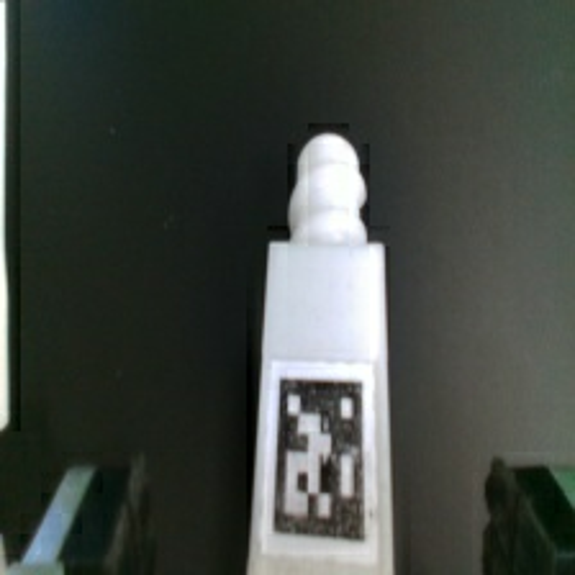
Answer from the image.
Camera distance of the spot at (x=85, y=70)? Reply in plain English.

In camera coordinates, the spot at (x=85, y=70) has a depth of 173 mm.

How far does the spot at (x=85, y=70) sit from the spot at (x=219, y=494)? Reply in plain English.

The real-world distance between the spot at (x=219, y=494) and the spot at (x=85, y=70) is approximately 121 mm.

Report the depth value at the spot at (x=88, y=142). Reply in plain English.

The estimated depth of the spot at (x=88, y=142) from the camera is 162 mm.

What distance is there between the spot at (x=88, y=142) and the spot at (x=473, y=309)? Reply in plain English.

From the spot at (x=88, y=142) to the spot at (x=473, y=309) it is 147 mm.

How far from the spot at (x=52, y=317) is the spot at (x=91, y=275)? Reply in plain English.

The spot at (x=52, y=317) lies at a distance from the spot at (x=91, y=275) of about 15 mm.

